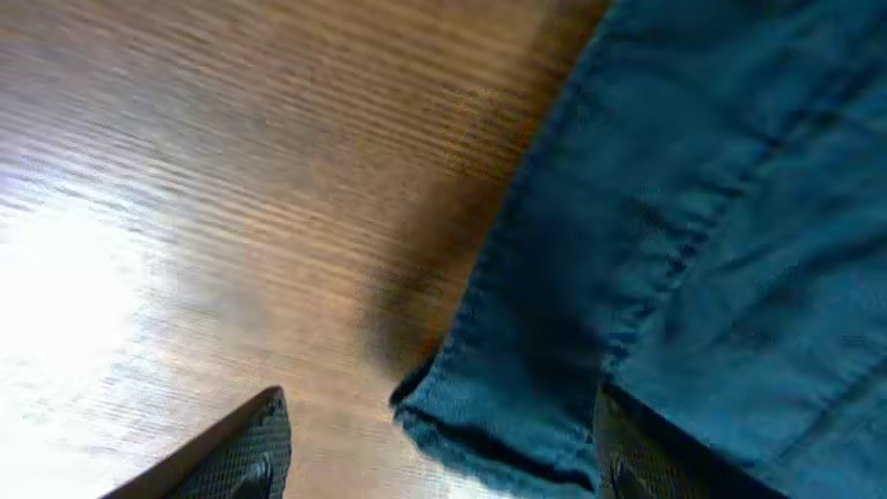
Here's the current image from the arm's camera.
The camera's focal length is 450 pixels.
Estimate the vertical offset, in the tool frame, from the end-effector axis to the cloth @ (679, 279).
Up 0.019 m

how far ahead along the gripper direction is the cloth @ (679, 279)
0.022 m

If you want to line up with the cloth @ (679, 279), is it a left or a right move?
Right

